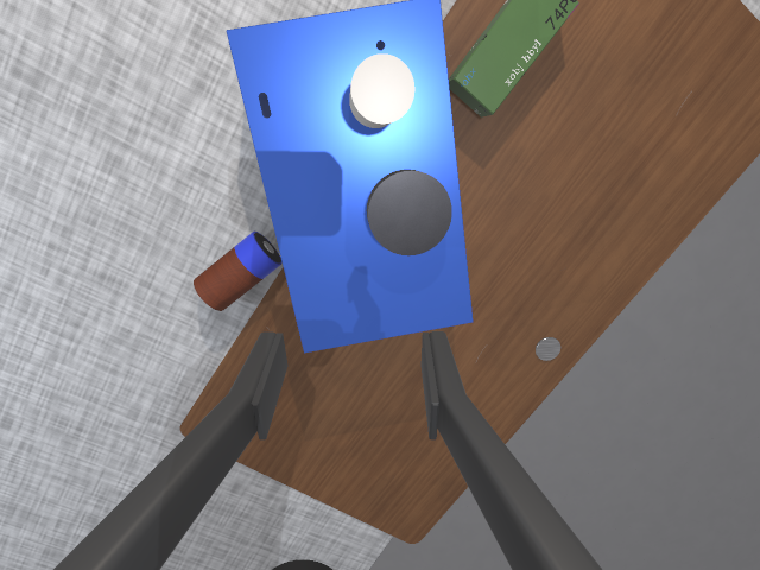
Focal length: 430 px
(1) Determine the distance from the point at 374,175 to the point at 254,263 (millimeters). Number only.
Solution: 114
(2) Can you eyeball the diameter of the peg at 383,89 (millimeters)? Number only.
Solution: 32
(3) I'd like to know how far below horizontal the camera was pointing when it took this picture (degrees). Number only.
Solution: 72
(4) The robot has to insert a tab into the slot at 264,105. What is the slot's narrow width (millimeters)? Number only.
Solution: 5
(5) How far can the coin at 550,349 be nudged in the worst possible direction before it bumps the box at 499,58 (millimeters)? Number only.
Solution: 202
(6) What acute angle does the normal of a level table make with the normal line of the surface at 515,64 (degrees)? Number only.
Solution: 0
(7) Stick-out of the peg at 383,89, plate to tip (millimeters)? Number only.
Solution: 53
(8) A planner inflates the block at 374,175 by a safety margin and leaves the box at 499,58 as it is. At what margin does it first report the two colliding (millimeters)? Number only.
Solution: 12
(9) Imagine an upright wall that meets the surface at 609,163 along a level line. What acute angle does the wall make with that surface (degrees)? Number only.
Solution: 90
